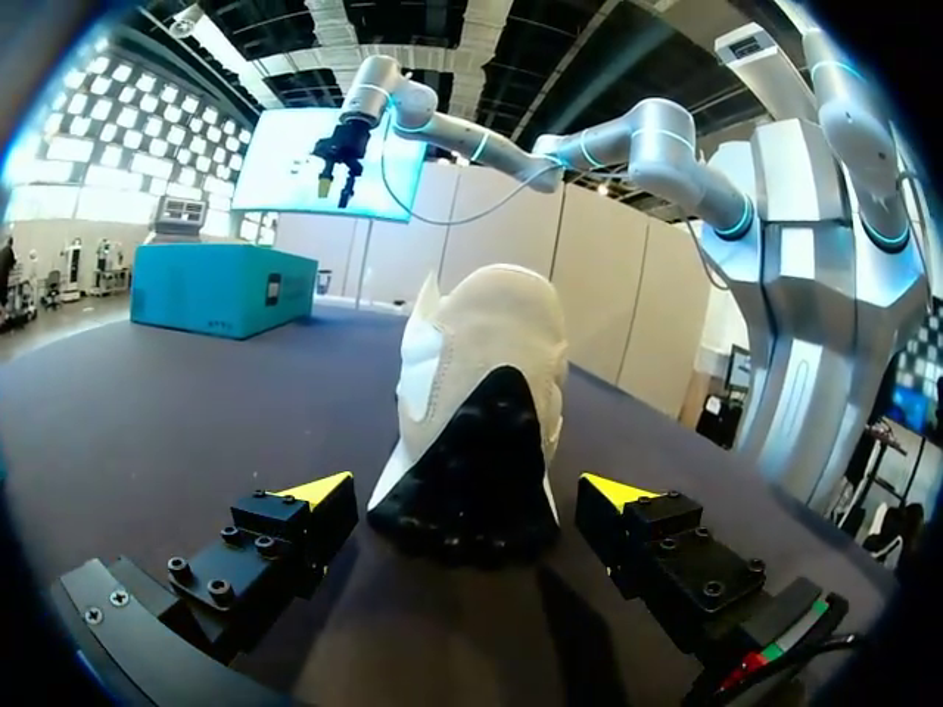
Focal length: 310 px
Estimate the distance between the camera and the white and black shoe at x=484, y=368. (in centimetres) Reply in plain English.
Its depth is about 10.7 centimetres.
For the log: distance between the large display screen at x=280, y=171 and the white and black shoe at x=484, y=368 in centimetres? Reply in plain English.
About 179.7 centimetres, straight-line.
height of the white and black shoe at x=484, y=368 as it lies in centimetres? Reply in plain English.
It stands 11.6 centimetres high.
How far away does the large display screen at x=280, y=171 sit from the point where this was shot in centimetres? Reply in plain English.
120.5 centimetres from the camera.
